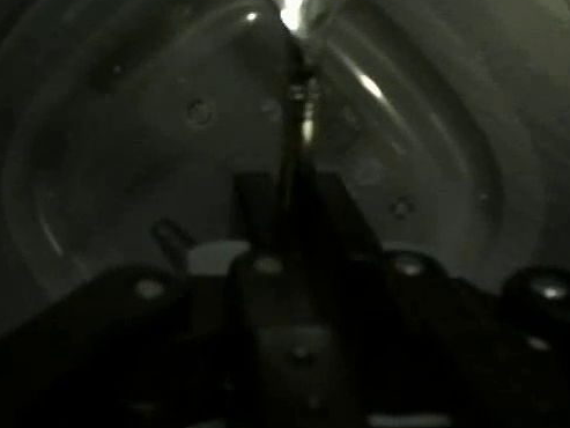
the spot at pixel (534, 34) depth (from camera) (cm) ... 20.5
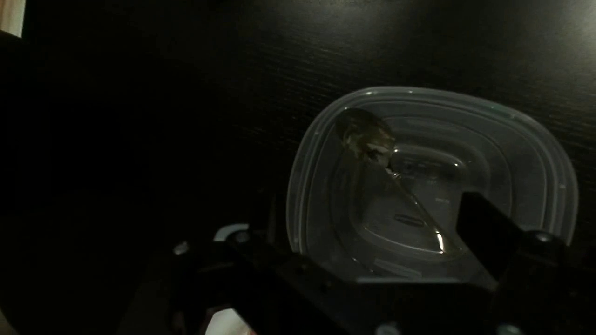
the spot at pixel (326, 188) depth (from camera) (cm) ... 27.8
